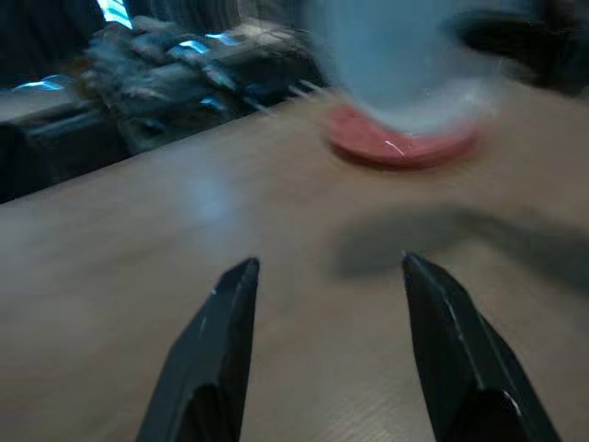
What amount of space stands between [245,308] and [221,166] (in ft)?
1.295

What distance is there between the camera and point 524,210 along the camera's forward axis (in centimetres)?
33.4

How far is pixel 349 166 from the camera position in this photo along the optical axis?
425mm

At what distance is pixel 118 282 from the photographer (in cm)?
33.9

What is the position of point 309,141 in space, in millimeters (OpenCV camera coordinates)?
(16, -100, 476)

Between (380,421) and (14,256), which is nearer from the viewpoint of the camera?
(380,421)

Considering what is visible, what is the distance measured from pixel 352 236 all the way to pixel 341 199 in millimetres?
55

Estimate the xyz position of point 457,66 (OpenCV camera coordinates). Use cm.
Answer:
(11.3, -10.8, 26.3)

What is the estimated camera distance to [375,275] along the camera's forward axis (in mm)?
300

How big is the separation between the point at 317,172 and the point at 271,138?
11.0 centimetres

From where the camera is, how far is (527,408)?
6.5 centimetres

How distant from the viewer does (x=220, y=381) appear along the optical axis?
0.067m

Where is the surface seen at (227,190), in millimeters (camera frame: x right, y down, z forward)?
(-76, -33, 417)

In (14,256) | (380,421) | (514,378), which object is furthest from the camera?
(14,256)

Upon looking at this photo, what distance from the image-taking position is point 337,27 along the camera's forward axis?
26.1cm

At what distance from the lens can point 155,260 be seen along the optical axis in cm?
35.4

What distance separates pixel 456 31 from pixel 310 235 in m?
0.193

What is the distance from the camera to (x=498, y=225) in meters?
0.325

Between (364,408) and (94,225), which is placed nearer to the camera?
(364,408)

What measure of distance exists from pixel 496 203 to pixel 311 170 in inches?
7.45

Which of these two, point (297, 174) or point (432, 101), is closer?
point (432, 101)

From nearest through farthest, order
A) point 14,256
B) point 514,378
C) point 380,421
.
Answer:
point 514,378 < point 380,421 < point 14,256

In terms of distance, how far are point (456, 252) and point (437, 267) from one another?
0.762 ft
